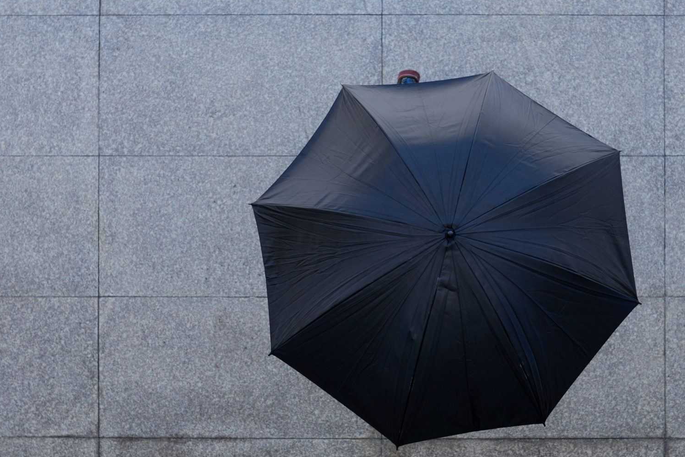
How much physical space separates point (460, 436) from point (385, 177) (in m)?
2.15

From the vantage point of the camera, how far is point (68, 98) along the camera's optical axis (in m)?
5.26

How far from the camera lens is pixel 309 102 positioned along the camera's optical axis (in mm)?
5059

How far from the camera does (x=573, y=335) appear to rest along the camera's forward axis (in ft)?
11.2

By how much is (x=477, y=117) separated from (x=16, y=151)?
3.24 metres

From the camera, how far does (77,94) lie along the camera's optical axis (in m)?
5.25

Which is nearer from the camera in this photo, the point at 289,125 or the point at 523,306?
the point at 523,306

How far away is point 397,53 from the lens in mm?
5017

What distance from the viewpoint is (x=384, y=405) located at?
347 centimetres

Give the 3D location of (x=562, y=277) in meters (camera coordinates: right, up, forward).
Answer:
(1.00, -0.22, 3.34)

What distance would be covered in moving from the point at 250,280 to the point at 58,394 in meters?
1.47

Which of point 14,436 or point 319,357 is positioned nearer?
point 319,357

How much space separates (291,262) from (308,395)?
1522mm

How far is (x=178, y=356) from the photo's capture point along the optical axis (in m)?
5.07

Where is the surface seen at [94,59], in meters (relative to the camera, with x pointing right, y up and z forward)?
(-1.63, 1.12, 5.25)

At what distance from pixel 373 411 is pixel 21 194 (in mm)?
3041

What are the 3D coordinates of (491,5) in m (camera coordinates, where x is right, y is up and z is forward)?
(1.00, 1.48, 4.99)

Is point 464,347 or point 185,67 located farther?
point 185,67

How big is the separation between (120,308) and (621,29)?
3801 millimetres

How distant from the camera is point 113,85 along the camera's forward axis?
522 cm

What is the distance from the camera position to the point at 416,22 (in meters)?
5.03
